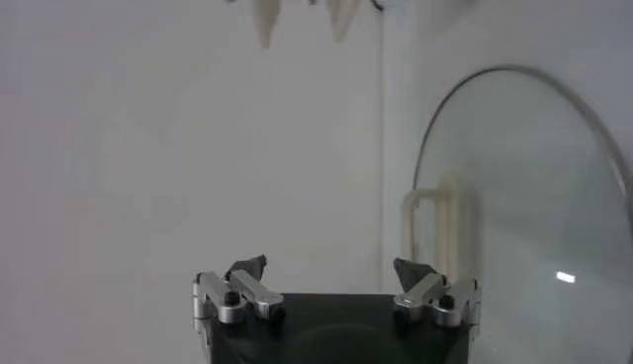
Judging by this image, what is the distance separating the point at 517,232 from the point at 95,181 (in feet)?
2.001

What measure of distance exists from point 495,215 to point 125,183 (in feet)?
1.821

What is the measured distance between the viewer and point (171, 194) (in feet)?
1.842

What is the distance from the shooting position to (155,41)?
529mm

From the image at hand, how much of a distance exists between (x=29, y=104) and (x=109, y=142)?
0.134m

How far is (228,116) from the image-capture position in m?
0.556

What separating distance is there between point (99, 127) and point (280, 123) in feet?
0.986

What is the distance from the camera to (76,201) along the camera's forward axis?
547 mm

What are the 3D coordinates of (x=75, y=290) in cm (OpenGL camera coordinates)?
(-42.5, -18.7, -56.4)

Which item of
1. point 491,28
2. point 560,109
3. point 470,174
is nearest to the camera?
point 560,109

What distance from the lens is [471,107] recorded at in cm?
29.4

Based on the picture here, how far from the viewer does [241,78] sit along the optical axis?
1.808ft

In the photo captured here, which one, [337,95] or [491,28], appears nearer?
[491,28]

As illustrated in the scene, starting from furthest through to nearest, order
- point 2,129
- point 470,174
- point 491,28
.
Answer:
point 2,129, point 470,174, point 491,28

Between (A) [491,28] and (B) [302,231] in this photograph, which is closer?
(A) [491,28]

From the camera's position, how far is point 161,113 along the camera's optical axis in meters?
0.544

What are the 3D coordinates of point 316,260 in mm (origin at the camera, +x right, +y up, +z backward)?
(-2, -141, -596)

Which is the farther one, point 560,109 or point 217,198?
point 217,198

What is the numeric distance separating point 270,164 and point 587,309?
465 mm

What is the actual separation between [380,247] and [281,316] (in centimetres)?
47.0

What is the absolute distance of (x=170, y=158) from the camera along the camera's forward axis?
21.83 inches

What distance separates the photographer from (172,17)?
52.7 cm

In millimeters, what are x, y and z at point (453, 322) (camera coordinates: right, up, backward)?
(60, -62, -143)
